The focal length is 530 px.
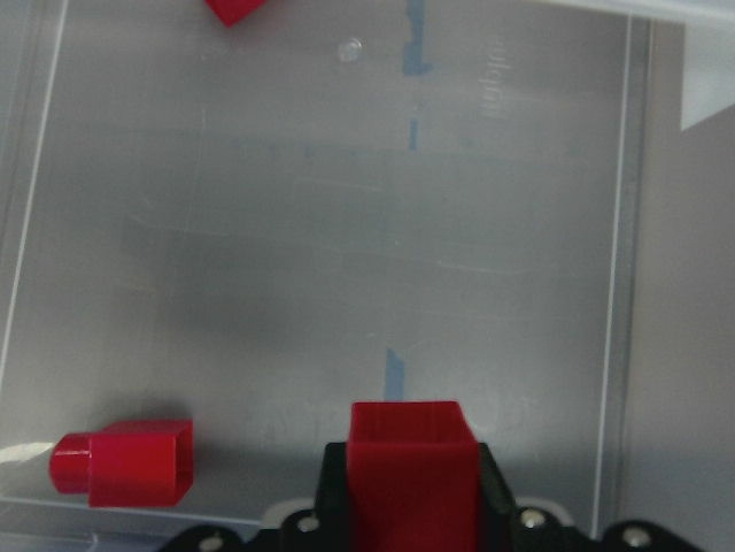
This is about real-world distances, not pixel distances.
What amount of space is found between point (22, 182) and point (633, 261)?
1.065 ft

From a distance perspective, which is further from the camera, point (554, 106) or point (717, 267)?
point (554, 106)

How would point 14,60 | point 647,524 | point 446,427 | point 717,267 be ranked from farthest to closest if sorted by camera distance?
1. point 14,60
2. point 717,267
3. point 446,427
4. point 647,524

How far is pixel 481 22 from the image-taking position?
0.967 ft

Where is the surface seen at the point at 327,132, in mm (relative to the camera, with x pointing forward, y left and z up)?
(283, 24, 76)

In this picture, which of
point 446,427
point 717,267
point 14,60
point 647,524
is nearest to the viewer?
point 647,524

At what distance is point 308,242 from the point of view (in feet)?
0.91

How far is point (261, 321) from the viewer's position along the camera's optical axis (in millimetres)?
272

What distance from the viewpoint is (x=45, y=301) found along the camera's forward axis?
0.27m

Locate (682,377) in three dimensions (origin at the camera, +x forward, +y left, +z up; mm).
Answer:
(263, -154, -51)

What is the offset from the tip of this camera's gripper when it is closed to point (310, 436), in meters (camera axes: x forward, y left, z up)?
(0.109, 0.043, -0.023)

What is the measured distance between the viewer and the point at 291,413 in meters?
0.27

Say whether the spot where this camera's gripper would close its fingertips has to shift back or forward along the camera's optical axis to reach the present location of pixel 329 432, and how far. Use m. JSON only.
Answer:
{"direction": "forward", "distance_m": 0.110}

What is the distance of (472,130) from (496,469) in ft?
0.66

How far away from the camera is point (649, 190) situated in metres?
0.29

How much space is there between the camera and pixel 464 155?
0.29 metres

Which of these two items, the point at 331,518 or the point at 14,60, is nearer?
the point at 331,518

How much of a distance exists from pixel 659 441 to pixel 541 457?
0.195 ft

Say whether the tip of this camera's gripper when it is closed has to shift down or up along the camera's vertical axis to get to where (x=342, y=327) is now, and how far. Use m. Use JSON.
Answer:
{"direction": "up", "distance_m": 0.032}

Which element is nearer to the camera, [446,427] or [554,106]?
[446,427]

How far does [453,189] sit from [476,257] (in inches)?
1.52

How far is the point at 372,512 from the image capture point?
0.13 metres

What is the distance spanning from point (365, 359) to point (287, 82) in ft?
0.50

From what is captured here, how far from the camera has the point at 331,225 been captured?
0.28 meters

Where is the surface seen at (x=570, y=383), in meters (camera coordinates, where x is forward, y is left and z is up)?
(0.283, -0.105, -0.057)

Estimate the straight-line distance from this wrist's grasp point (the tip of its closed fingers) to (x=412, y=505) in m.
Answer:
0.03
